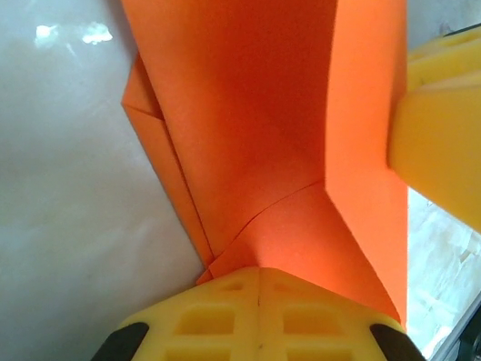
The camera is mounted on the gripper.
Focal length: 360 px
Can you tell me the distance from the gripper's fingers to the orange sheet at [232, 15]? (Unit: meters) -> 0.067
